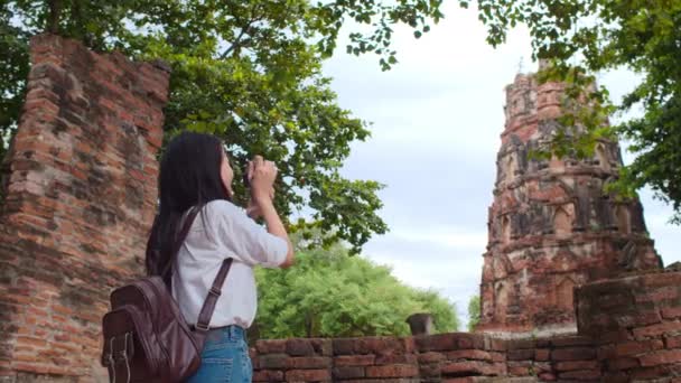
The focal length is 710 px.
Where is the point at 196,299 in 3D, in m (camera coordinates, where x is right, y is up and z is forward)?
(-0.43, -0.32, 2.11)

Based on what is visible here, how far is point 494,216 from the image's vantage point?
30797 mm

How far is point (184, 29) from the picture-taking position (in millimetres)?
12961

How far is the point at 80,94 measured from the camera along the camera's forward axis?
6.16 metres

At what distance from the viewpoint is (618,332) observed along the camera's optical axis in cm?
542

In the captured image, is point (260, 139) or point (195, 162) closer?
point (195, 162)

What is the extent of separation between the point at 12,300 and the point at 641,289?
4.74 meters

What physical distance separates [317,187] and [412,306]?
42.5 ft

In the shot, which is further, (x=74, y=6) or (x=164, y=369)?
(x=74, y=6)

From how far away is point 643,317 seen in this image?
5316 millimetres

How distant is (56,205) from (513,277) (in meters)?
25.2

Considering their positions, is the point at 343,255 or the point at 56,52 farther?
the point at 343,255

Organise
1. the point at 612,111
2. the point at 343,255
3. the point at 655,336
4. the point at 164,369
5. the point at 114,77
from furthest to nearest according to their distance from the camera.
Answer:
the point at 343,255, the point at 612,111, the point at 114,77, the point at 655,336, the point at 164,369

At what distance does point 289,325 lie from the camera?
80.2 ft

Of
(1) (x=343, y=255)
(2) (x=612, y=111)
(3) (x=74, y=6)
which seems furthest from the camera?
(1) (x=343, y=255)

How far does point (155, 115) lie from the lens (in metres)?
7.02

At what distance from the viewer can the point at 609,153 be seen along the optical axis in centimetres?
3012

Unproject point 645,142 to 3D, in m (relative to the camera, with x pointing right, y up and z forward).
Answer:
(7.21, 1.15, 16.75)

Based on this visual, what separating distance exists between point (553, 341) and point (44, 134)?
14.8ft

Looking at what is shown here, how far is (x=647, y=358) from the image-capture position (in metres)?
5.21

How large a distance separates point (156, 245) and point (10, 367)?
359 centimetres

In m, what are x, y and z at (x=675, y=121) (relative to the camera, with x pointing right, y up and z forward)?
(7.24, 1.51, 15.30)

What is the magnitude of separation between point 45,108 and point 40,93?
0.44 feet
